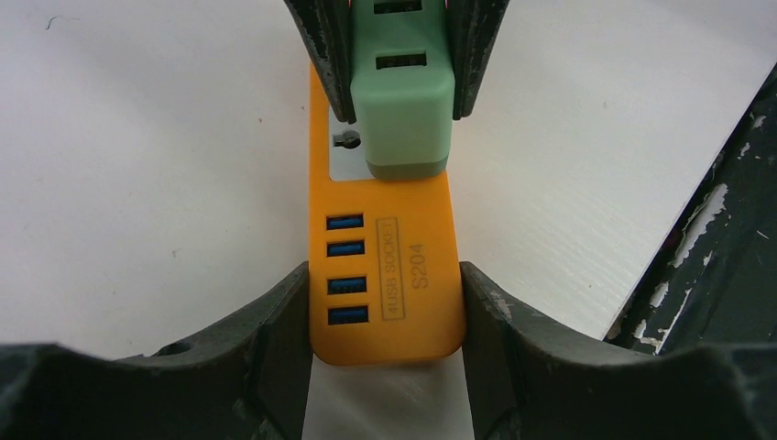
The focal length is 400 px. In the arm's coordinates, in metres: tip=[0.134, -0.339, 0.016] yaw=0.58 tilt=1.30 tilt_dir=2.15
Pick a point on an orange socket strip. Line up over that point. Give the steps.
Orange socket strip: pixel (387, 298)
Spot straight below the gripper: (389, 270)
Gap right in the image ≈ -0.001 m
Gap up in the image ≈ -0.016 m
Image right, in the arm's axes = (cos(yaw), sin(yaw)) = (cos(0.58), sin(0.58)) = (0.836, 0.548)
Image up, in the arm's axes = (-sin(yaw), cos(yaw)) = (-0.548, 0.836)
Move = gap right × image right + gap up × image up = -0.001 × (0.836, 0.548) + (-0.016) × (-0.548, 0.836) = (0.008, -0.014) m
Goal = tip + move = (0.134, -0.339) + (0.008, -0.014) = (0.142, -0.353) m
Distance to move = √(0.008² + (-0.014)²) = 0.016 m
Already lined up (within 0.02 m)? 0.016 < 0.02, so yes
